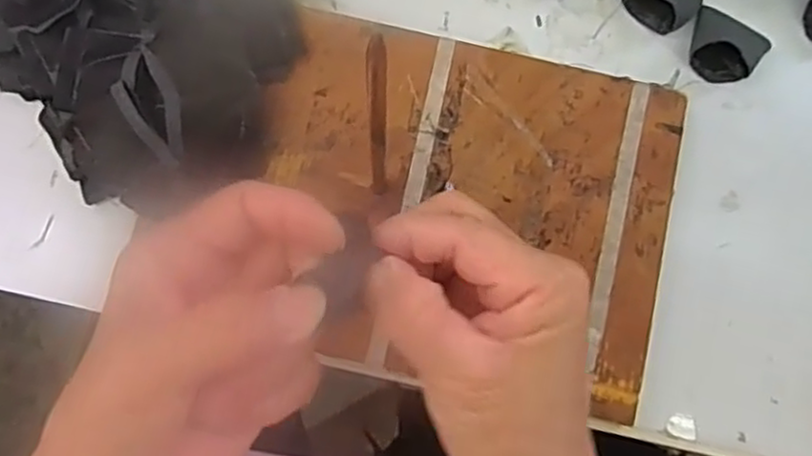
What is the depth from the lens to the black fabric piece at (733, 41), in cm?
39.2
